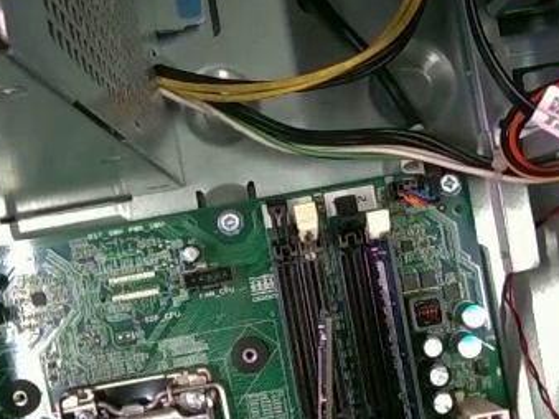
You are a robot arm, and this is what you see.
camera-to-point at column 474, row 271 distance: 211 mm.
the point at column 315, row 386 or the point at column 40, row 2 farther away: The point at column 315, row 386.
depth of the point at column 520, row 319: 222 mm.
